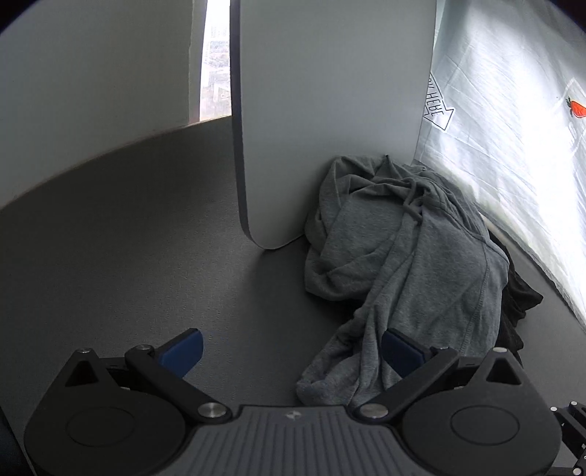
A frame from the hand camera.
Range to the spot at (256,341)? 228mm
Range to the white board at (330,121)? 235mm
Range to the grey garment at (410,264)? 221mm
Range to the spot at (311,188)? 275mm
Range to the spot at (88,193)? 297mm
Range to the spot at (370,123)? 283mm
